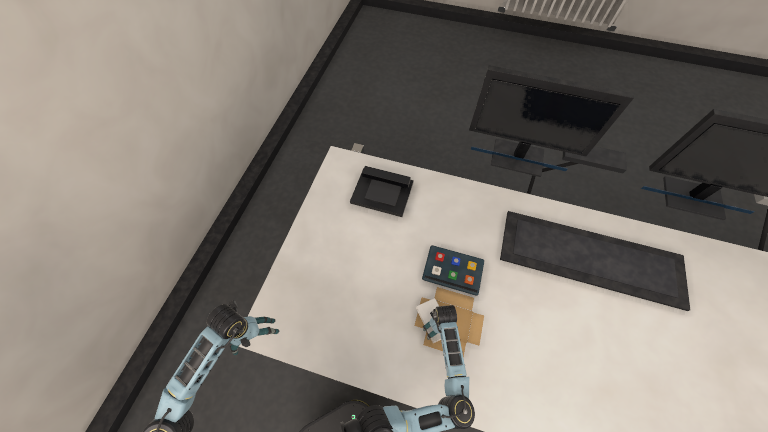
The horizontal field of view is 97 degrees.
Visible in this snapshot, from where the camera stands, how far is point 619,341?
4.720 feet

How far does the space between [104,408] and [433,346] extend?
6.298 ft

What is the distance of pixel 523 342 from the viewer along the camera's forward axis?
1.437 metres

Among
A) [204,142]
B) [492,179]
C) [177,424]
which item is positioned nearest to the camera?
[177,424]

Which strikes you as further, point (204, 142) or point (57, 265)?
point (204, 142)

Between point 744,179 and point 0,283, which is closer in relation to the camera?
point 0,283

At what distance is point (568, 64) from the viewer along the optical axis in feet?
11.249

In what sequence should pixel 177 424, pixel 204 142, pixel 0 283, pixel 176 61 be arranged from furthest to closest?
1. pixel 204 142
2. pixel 176 61
3. pixel 0 283
4. pixel 177 424

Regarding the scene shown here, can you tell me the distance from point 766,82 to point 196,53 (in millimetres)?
4961

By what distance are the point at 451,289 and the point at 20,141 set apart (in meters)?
1.771

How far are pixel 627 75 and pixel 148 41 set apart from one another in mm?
3946

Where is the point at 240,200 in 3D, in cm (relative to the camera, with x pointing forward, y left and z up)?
(257.3, 108.0, 11.7)

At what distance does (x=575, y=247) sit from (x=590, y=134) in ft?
1.754

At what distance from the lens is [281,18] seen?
8.672 ft

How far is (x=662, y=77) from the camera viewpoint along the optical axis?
3.336m

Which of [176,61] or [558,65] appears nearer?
[176,61]

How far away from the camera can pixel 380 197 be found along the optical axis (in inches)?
68.07

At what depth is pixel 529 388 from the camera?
4.443ft

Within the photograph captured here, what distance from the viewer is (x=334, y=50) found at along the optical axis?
11.398 feet

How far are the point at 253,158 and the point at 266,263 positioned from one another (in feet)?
2.955

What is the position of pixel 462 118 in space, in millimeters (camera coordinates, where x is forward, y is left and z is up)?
(3079, -707, 878)

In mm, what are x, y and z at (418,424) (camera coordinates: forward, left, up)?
(985, -99, -601)

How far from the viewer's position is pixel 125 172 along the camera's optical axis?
1.697m
